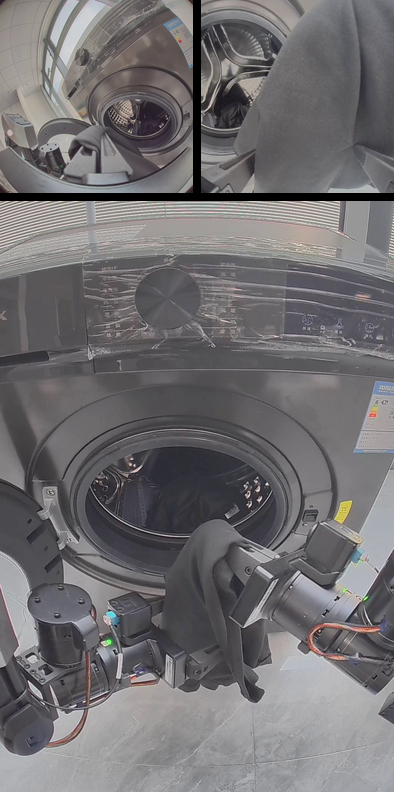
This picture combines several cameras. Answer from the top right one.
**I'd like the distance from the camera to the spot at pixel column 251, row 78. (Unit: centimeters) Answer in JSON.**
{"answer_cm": 45.4}

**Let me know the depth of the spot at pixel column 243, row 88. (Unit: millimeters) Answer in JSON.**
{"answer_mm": 445}

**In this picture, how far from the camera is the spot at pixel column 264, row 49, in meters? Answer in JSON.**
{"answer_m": 0.448}

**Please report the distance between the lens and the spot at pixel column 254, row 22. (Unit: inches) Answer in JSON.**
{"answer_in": 5.1}

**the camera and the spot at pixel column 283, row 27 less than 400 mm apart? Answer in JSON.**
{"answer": true}

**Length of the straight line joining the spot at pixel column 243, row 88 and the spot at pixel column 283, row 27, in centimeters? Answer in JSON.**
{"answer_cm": 38.2}

